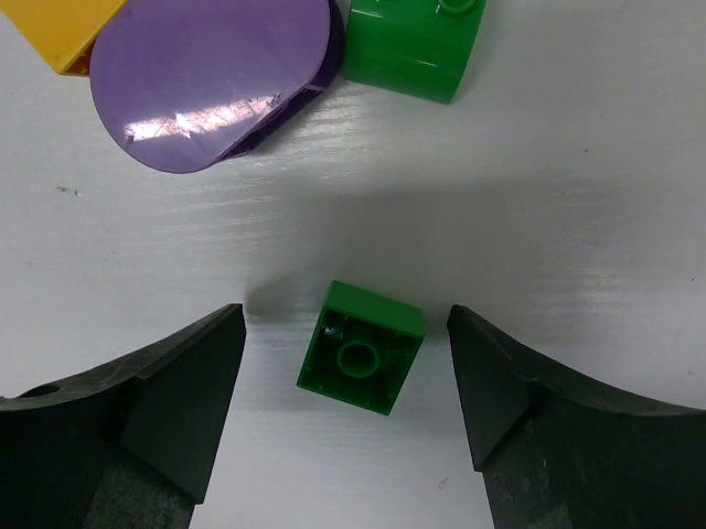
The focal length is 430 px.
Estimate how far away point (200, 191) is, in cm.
14.1
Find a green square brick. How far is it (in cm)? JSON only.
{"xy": [368, 335], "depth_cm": 13.4}
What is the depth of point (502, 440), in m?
0.09
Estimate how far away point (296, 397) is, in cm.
16.5
